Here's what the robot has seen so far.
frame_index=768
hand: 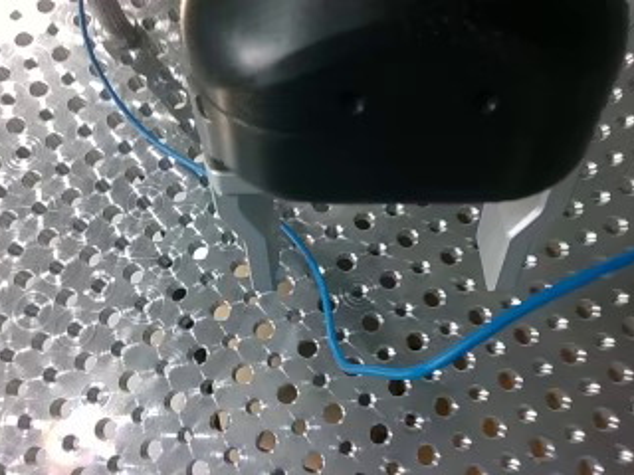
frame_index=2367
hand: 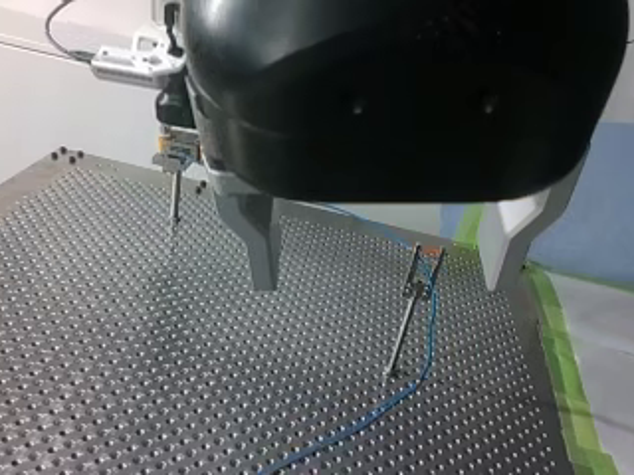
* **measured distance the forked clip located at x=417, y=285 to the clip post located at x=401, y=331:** 62 mm.
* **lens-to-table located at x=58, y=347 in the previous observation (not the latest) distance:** 250 mm.
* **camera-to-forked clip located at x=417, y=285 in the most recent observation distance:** 633 mm.
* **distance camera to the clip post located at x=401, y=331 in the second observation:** 662 mm.
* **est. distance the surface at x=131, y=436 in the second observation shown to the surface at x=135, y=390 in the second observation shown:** 58 mm.
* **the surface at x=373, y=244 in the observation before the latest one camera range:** 259 mm.
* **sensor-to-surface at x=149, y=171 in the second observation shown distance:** 1044 mm.
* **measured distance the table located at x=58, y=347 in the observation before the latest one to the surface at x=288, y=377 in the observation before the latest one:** 95 mm.
